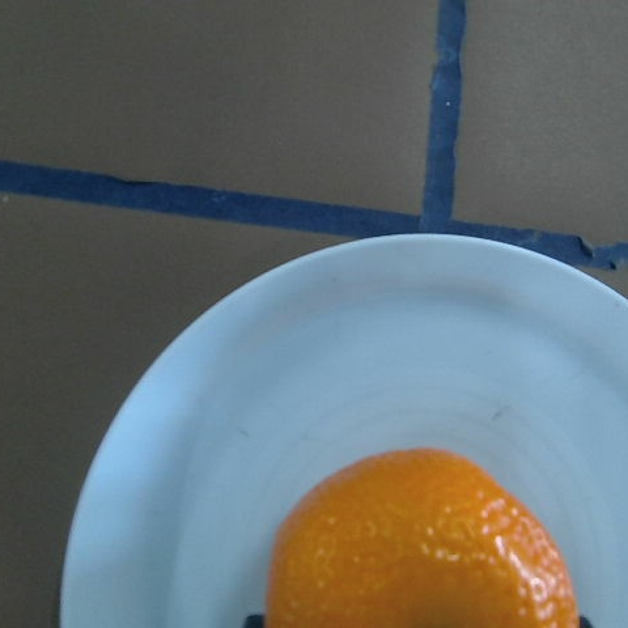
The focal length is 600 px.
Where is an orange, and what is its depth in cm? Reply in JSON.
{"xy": [410, 539], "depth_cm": 13.4}
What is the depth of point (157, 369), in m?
0.160
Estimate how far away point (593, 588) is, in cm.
17.3
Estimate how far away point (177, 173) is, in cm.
18.8
